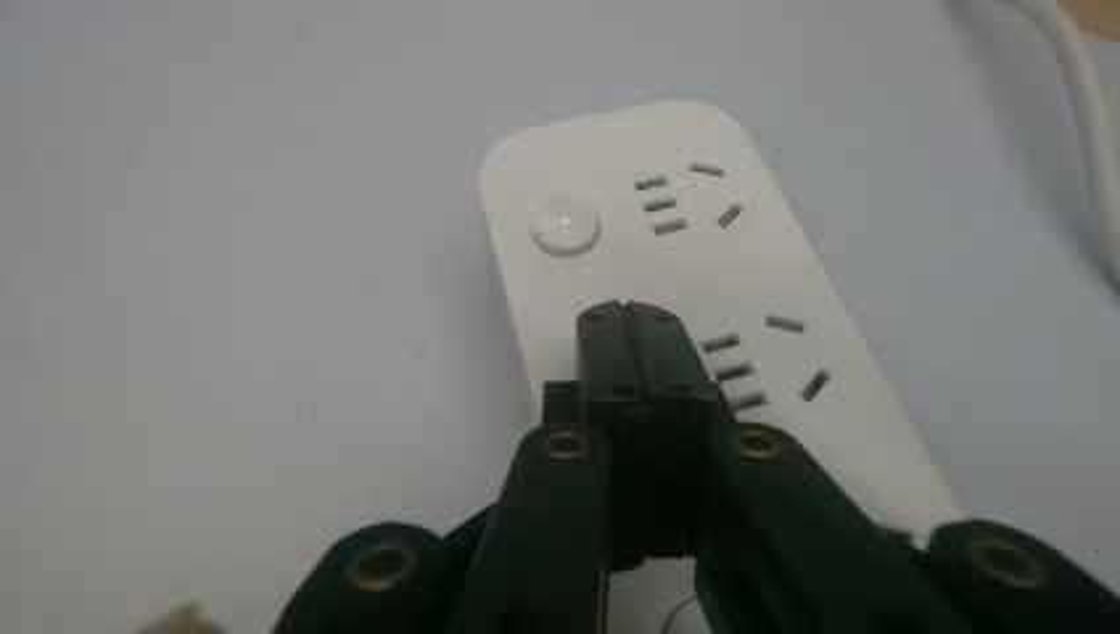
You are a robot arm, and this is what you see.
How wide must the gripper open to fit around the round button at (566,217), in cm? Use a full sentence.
The true width of the round button at (566,217) is 1.5 centimetres.
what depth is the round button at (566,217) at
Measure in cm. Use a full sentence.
The z-distance from the camera to the round button at (566,217) is 13.4 centimetres.
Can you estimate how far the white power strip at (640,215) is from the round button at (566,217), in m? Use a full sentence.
From the round button at (566,217) to the white power strip at (640,215) it is 0.018 metres.
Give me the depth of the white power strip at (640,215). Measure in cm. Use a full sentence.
The camera sees the white power strip at (640,215) at a depth of 13.8 centimetres.
